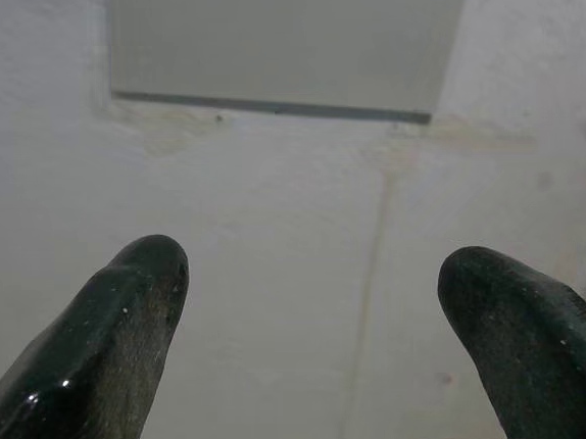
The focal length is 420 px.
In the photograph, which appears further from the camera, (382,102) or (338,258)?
(338,258)

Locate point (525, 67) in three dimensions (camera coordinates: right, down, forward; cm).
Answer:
(22.4, -14.6, 40.0)

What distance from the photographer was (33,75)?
0.340 m

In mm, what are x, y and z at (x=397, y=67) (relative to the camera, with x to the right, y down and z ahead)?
(96, -139, 380)

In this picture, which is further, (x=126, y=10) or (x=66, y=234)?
(x=66, y=234)

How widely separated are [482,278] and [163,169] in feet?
1.151

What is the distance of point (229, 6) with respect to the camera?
1.109 feet

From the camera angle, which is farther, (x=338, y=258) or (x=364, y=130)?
(x=338, y=258)

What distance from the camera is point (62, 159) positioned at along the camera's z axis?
0.374 meters

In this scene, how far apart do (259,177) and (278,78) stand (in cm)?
9.5

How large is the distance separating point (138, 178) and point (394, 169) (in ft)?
0.836

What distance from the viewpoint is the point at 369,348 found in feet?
1.755

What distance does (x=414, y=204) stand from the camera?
17.71 inches

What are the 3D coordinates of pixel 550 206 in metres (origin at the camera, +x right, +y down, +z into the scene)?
(0.298, -0.015, 0.478)

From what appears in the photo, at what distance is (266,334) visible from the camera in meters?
0.500

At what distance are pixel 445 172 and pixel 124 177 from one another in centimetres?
32.5

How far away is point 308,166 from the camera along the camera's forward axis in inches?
16.23

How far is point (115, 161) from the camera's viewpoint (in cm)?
38.1

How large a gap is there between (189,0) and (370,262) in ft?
1.046

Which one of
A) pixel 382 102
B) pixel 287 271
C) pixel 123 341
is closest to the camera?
pixel 123 341

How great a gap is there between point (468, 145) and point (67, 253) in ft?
1.395

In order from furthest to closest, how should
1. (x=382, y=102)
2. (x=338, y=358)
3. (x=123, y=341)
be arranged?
(x=338, y=358)
(x=382, y=102)
(x=123, y=341)

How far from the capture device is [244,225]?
43.0 cm
